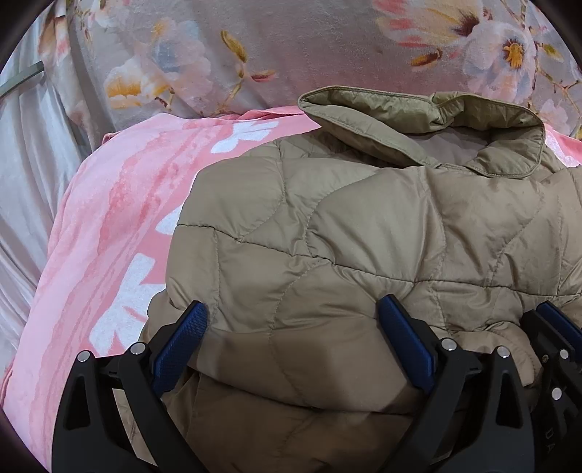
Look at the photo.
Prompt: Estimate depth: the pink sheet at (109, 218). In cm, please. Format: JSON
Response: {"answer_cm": 25.6}

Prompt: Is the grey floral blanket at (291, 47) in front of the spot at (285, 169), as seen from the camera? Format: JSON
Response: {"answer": false}

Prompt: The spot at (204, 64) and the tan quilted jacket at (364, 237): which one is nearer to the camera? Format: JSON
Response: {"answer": "tan quilted jacket at (364, 237)"}

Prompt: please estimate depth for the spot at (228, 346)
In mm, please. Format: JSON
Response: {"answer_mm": 101}

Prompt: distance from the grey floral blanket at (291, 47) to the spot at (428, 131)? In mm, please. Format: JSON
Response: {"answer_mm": 231}

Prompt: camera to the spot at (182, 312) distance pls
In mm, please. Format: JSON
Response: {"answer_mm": 116}

